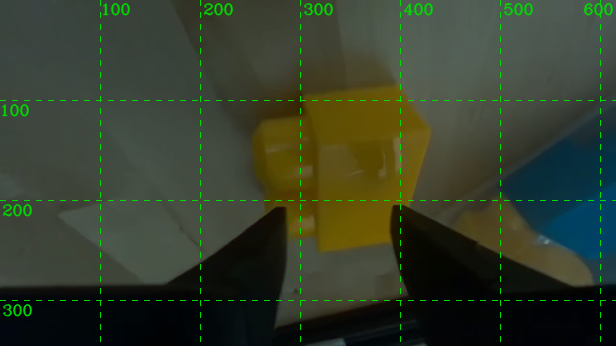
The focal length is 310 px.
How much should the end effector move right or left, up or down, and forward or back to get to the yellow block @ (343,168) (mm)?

1 millimeter right, 21 millimeters up, 1 millimeter forward.

